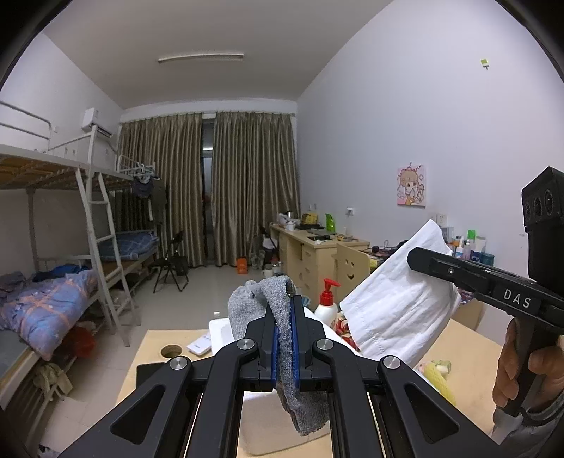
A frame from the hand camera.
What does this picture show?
It shows a gripper's view of a cluttered wooden table in a room with bunk beds, desks and long curtains.

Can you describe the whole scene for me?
This is a tall, white-walled dormitory-style room with metal bunk beds on the left, long dark curtains at the back and desks along the right wall. In the foreground, black gripper jaws reach over a light wooden table, with a grey cloth and a white box near the middle and a thin white sheet by the right-hand jaw. A hand is visible at the right edge, beside the black gripper equipment.

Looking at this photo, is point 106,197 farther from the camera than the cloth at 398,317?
yes

